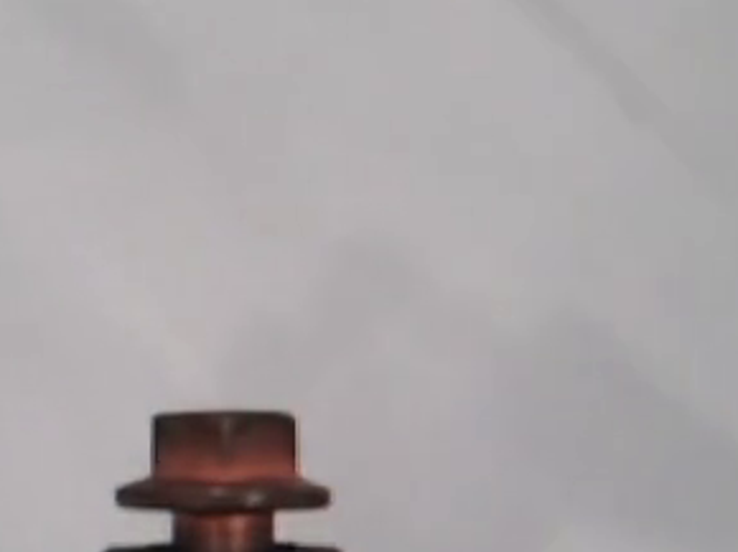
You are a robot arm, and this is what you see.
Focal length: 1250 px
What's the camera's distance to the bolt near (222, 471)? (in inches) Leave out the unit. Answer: 4.4
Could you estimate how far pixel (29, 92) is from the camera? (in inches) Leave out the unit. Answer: 17.6
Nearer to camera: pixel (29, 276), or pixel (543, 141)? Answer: pixel (29, 276)
